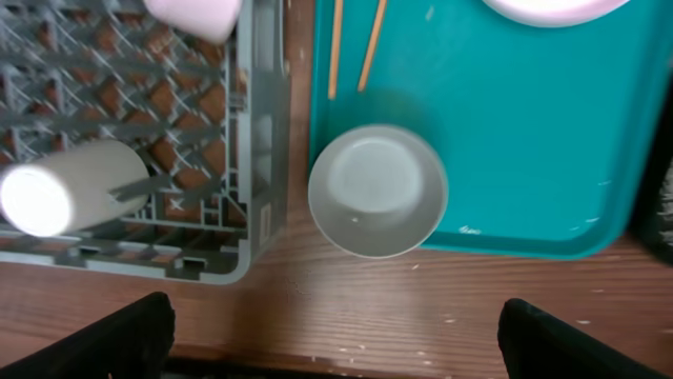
How far does the hand have to reach forward to get level with the smaller dish @ (376, 183) in centimeters? -> 23.9 cm
In which lateral direction, left or right, does the smaller dish @ (376, 183) sit relative to the gripper? -> right
